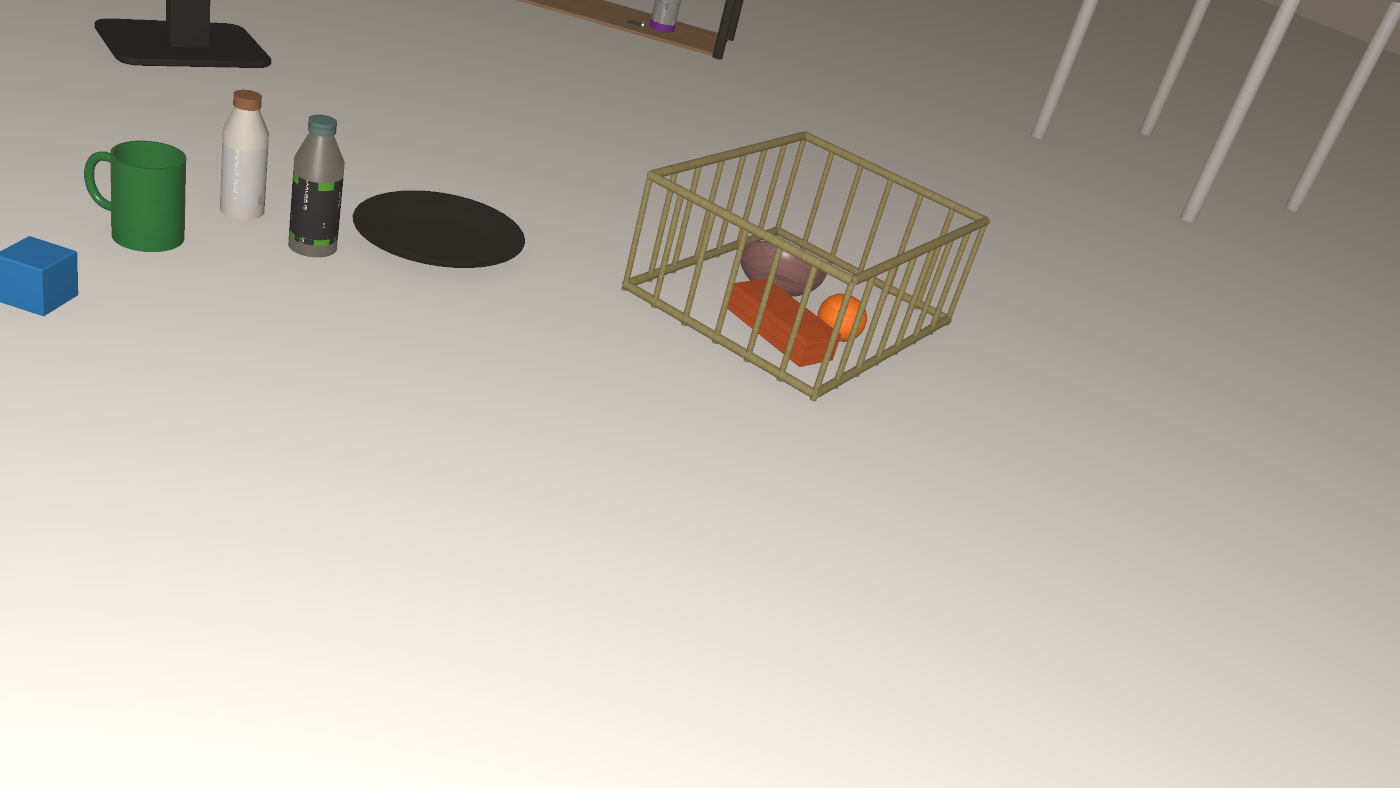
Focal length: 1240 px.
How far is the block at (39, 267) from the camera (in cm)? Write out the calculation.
Physical span ≈ 7.4 cm
Edges: (39, 239), (39, 314)
Span in pixels = 314 - 239 = 75 px
Depth = focal length · physical span / span in pixels = 1240 · 7.4 / 75 = 122.3 cm
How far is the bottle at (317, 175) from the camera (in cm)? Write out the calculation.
Physical span ≈ 16.2 cm
Edges: (311, 256), (323, 115)
Span in pixels = √((323 - 311)² + (256 - 115)²) = 142 px
Depth = focal length · physical span / span in pixels = 1240 · 16.2 / 142 = 141.5 cm
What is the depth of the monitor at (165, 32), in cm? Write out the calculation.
Physical span ≈ 21.7 cm
Edges: (97, 31), (249, 34)
Span in pixels = √((249 - 97)² + (34 - 31)²) = 152 px
Depth = focal length · physical span / span in pixels = 1240 · 21.7 / 152 = 177.0 cm
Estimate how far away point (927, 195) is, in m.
1.614
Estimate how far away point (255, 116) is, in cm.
139.8
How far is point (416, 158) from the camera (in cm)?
171.2
